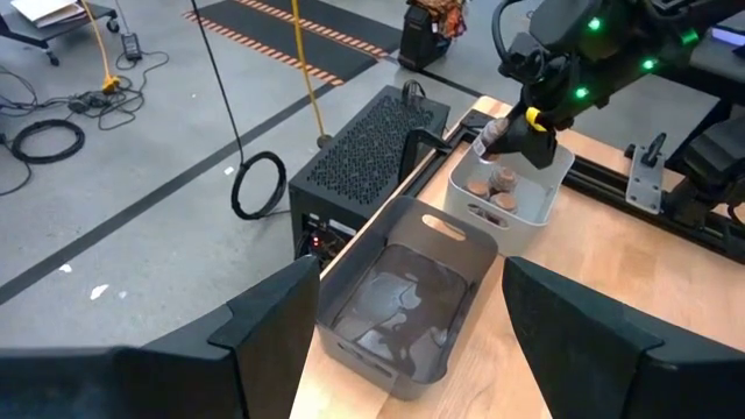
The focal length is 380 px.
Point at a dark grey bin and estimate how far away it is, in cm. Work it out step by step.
Position in the image: (399, 286)
Edges: (361, 375), (438, 210)
Apparent size = sqrt((438 - 361)^2 + (375 - 210)^2) = 182 px
Actual size: about 20.5 cm
Distance from the camera = focal length * actual size / apparent size = 380 * 20.5 / 182 = 42.8 cm
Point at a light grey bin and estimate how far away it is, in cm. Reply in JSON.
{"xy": [518, 227], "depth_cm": 47.1}
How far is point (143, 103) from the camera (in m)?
2.079
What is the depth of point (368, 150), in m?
1.074
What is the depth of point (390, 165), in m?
1.039
